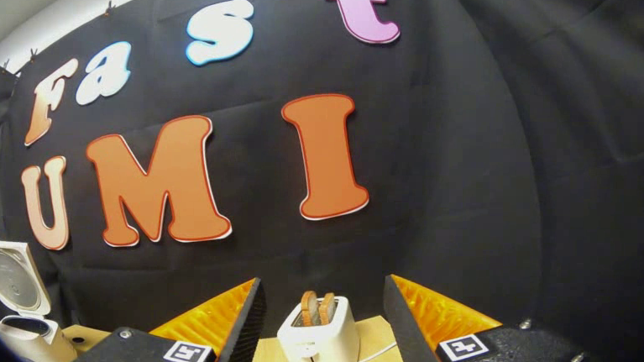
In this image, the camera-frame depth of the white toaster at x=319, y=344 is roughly 39.2 cm.
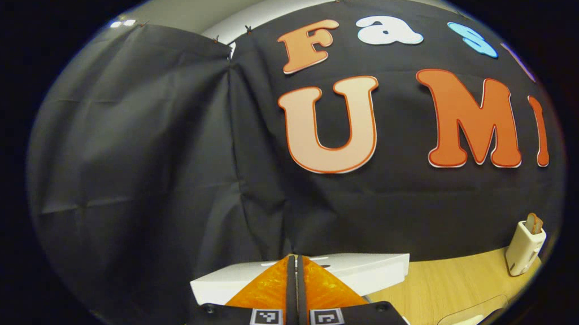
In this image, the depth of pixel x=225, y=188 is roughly 67.3 cm.
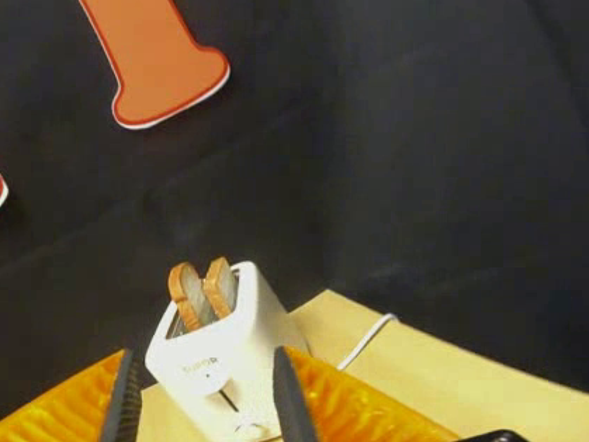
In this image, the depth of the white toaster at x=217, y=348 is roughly 38.5 cm.
